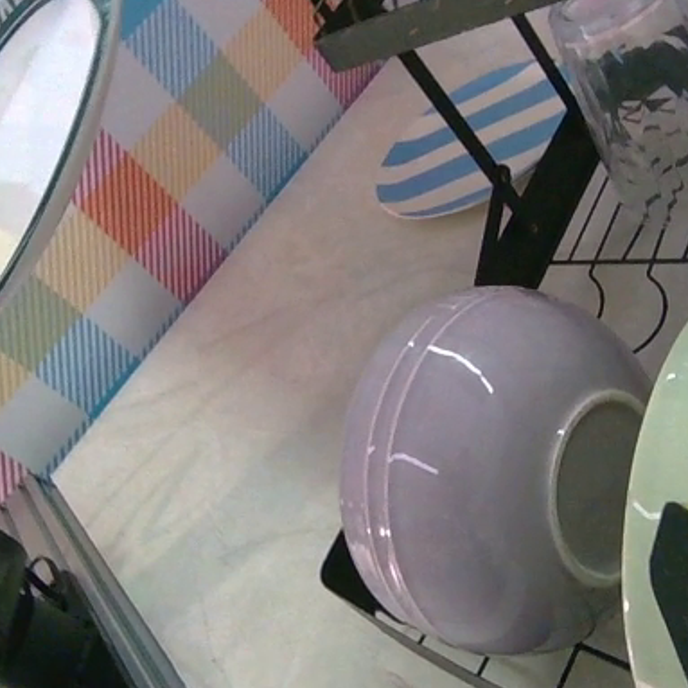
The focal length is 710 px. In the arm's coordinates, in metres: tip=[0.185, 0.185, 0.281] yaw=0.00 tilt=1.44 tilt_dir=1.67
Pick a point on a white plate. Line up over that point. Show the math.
White plate: at (0, 132)
Where the gripper would land: below the image
Gap right in the image: about -0.135 m
Gap up in the image: about 0.237 m
Image right, in the arm's axes = (cos(yaw), sin(yaw)) = (cos(0.00), sin(0.00)) = (1.000, 0.000)
Image up, in the arm's axes = (-sin(yaw), cos(yaw)) = (0.000, 1.000)
Move = gap right * image right + gap up * image up = -0.135 * (1.000, 0.000) + 0.237 * (0.000, 1.000) = (-0.135, 0.237) m
Goal = tip + move = (0.185, 0.185) + (-0.135, 0.237) = (0.050, 0.422) m
Distance to move = sqrt((-0.135)^2 + 0.237^2) = 0.273 m
Lined up to begin with (within 0.02 m)? 0.273 >= 0.02, so no
